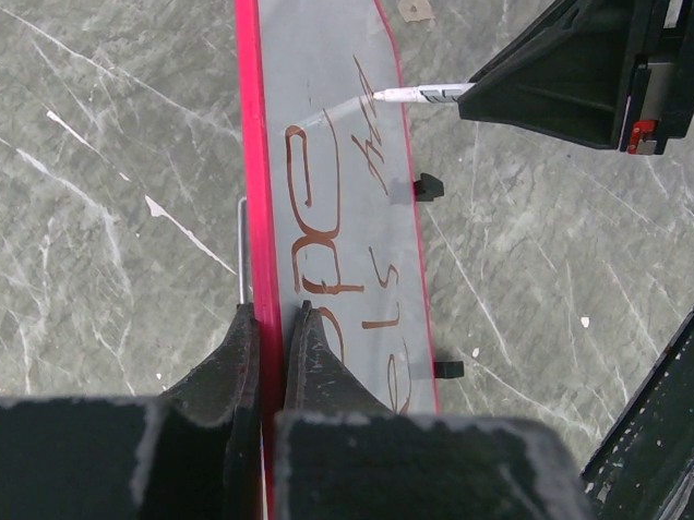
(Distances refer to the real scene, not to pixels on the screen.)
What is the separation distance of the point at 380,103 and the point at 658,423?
375 millimetres

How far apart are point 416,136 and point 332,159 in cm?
26.4

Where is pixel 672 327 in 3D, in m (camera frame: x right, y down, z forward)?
(0.294, 0.062, 0.450)

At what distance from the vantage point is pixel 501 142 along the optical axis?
447 mm

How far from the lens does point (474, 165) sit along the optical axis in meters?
0.44

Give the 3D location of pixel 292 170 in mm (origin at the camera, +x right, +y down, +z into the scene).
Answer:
(-17, -28, 148)

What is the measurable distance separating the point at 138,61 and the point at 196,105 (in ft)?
0.21

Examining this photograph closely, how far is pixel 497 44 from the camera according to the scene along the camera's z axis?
18.21 inches

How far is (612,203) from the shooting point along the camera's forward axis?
0.46 m

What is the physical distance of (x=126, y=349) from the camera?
0.36 meters

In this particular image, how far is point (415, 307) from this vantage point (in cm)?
31.8

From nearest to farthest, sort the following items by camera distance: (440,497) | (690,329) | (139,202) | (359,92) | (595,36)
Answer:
1. (440,497)
2. (595,36)
3. (359,92)
4. (139,202)
5. (690,329)

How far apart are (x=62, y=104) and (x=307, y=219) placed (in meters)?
0.34

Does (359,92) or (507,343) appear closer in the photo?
(359,92)

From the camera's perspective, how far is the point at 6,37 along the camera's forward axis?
1.241ft

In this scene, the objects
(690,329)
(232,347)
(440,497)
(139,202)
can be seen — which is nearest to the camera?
(440,497)

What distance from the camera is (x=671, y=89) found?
0.19 meters

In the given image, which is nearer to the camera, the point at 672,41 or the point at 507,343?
the point at 672,41

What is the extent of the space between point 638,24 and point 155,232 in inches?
13.23

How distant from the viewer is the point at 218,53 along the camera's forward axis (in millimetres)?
411

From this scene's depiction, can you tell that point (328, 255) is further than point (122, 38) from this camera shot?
No

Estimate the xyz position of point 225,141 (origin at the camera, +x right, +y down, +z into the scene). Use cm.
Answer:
(-10.6, -10.3, 40.0)

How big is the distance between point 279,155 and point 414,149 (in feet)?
1.01
